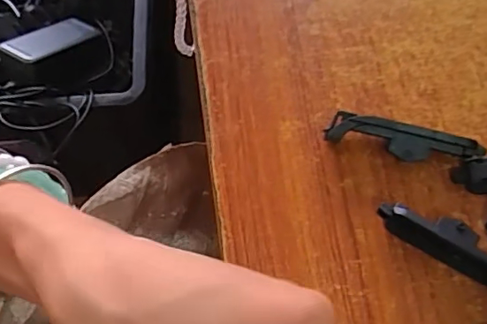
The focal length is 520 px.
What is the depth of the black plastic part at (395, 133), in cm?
25.9
